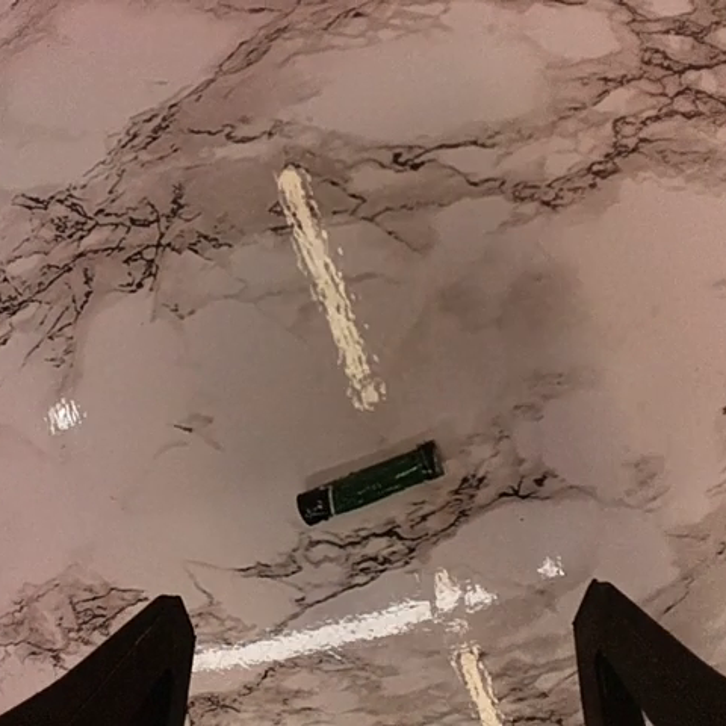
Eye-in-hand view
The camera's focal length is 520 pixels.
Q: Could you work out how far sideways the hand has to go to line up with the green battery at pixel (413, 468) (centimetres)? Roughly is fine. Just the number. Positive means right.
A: 1
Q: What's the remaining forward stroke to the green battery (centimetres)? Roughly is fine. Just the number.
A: 5
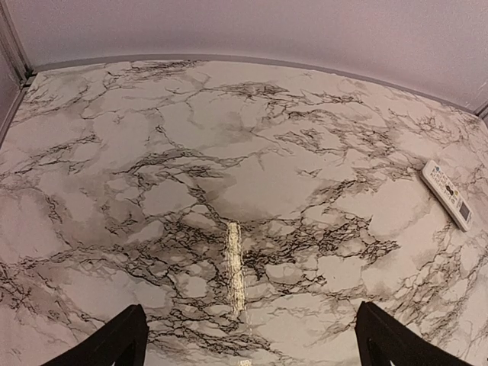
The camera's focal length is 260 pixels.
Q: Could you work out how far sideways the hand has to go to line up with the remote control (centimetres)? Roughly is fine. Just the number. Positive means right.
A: 29
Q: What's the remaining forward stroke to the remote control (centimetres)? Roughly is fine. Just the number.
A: 25
